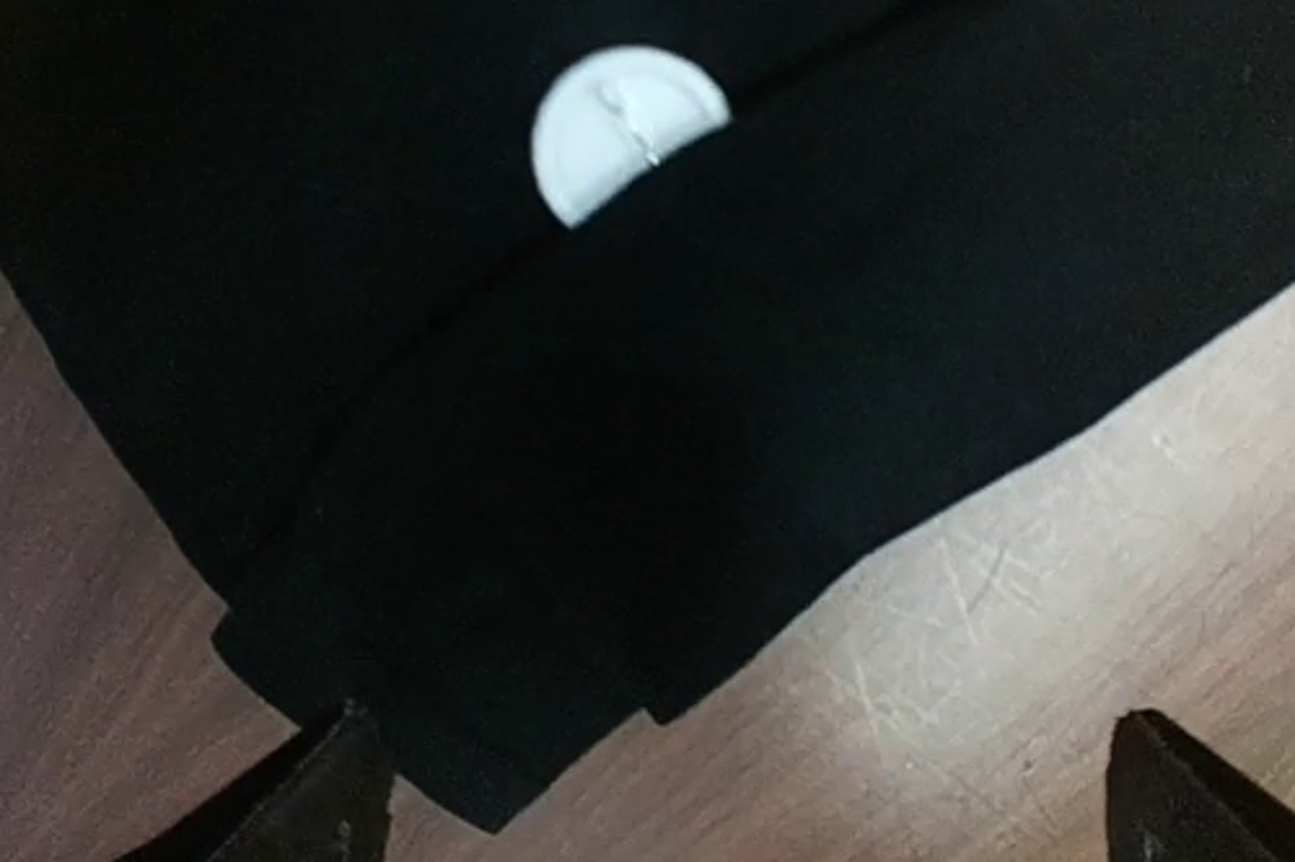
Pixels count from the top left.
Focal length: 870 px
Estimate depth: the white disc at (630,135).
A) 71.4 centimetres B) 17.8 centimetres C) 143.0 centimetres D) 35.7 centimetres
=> B
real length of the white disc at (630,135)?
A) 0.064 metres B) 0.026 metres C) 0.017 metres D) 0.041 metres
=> D
